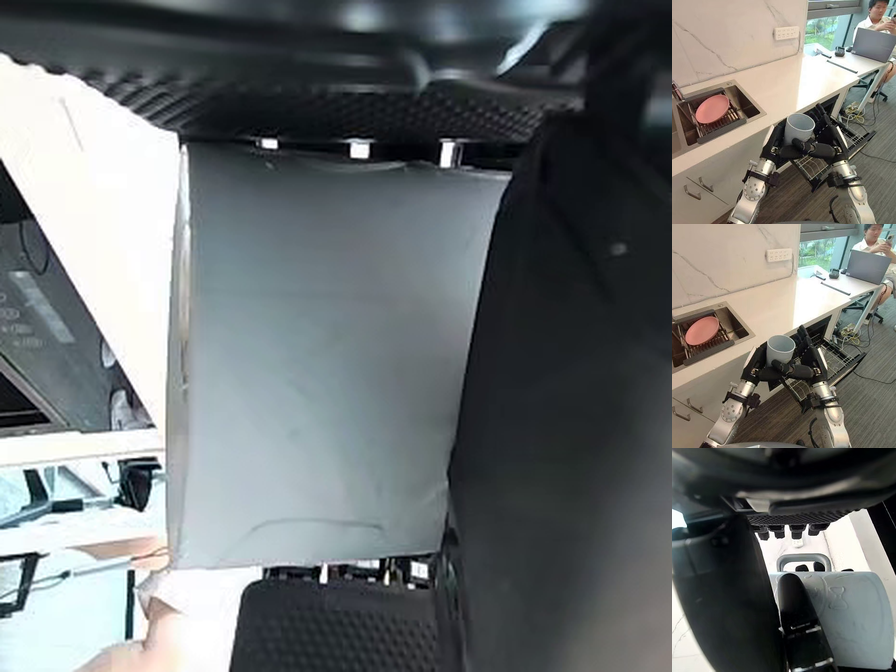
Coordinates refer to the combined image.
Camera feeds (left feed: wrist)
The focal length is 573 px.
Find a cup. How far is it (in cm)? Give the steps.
Position in the image: (314, 357)
Edges: (313, 565), (343, 156)
Span in pixels = sqrt((343 - 313)**2 + (565 - 156)**2) = 410 px
Physical span ~ 6.0 cm
Distance from the camera = focal length * physical span / span in pixels = 573 * 6.0 / 410 = 8.4 cm
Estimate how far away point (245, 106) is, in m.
0.070
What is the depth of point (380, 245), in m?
0.081
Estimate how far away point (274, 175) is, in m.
0.080
